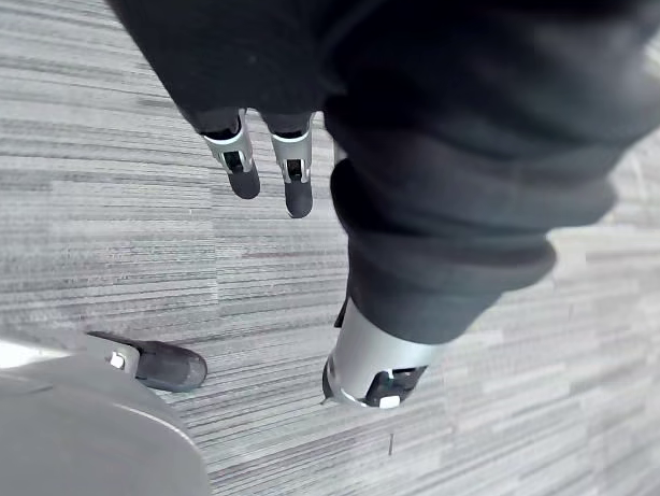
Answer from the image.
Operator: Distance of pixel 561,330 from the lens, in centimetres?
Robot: Looks like 84 centimetres.
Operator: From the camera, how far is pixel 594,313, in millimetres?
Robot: Roughly 893 millimetres from the viewpoint.
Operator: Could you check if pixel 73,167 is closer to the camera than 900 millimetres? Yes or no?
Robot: Yes.
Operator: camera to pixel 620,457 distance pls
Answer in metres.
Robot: Somewhere near 0.86 metres.
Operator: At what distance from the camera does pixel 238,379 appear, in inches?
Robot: The depth is 21 inches.
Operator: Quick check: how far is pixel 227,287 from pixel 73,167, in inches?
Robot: 11 inches or so.
